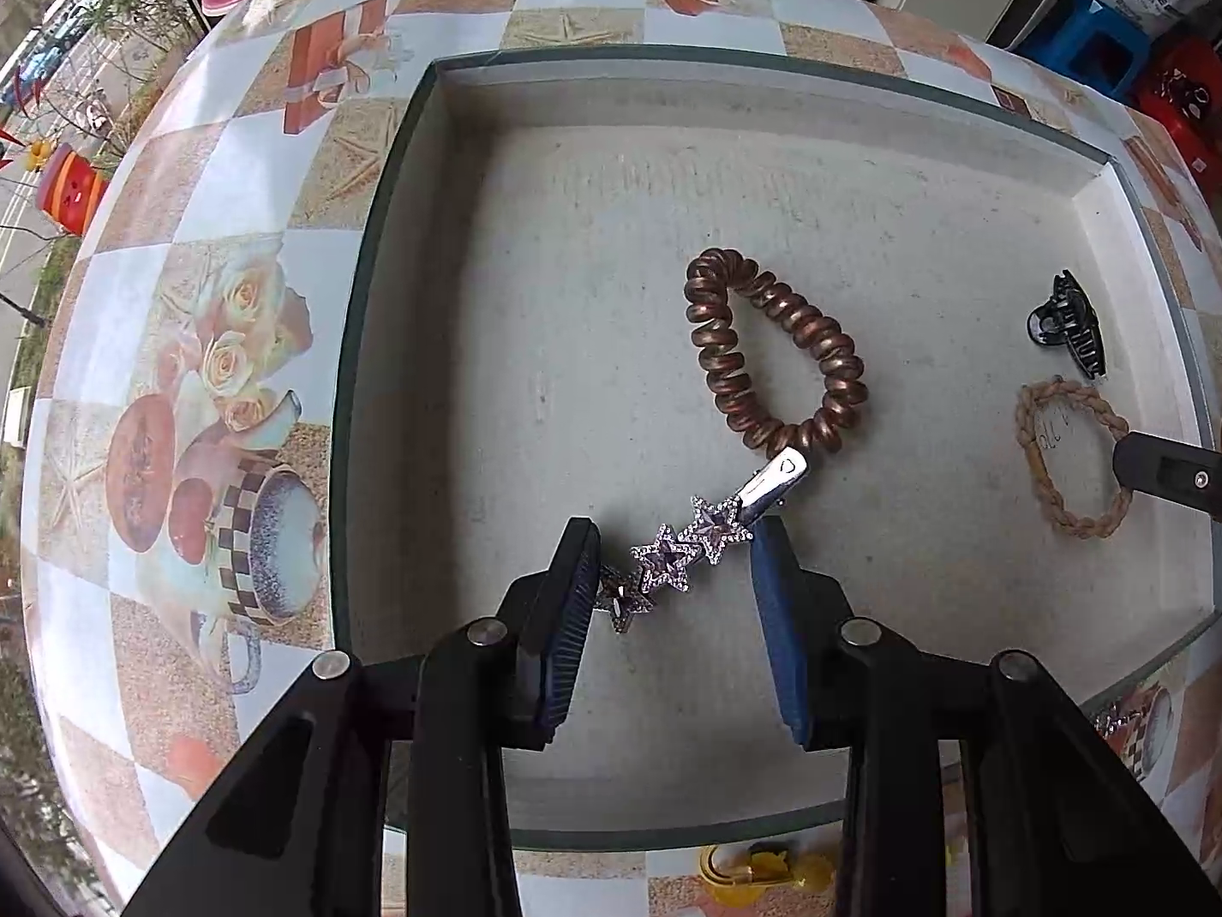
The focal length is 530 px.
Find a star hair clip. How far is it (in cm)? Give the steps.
Pixel: (720, 528)
Edge pixels: (600, 610), (805, 459)
Size in pixels = sqrt((805 - 600)^2 + (610 - 459)^2) = 255 px
Real size: about 6.2 cm
Depth = focal length * real size / size in pixels = 530 * 6.2 / 255 = 12.9 cm
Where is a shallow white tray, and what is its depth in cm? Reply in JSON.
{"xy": [530, 385], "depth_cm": 13.7}
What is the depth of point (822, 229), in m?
0.162
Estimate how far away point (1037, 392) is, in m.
0.150
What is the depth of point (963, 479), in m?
0.142
